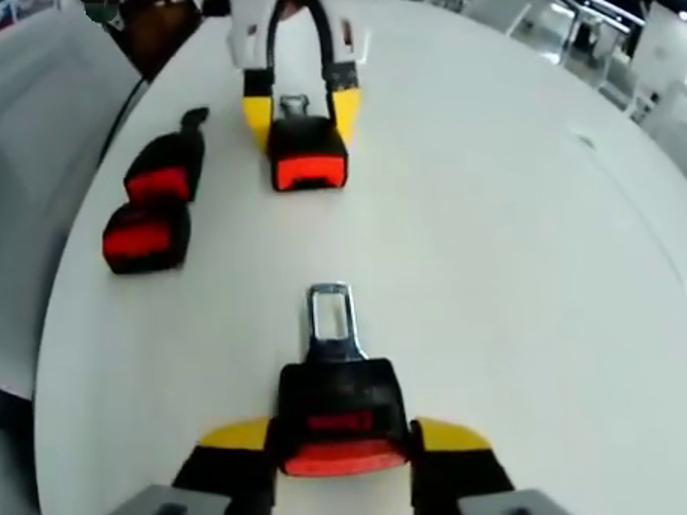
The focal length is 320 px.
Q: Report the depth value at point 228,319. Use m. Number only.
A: 0.154
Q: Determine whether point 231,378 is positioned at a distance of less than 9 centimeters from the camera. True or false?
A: false
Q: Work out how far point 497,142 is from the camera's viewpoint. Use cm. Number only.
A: 28.8
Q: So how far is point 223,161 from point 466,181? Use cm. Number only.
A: 19.4
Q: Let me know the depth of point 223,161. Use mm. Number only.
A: 234
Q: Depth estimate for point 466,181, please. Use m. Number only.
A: 0.238
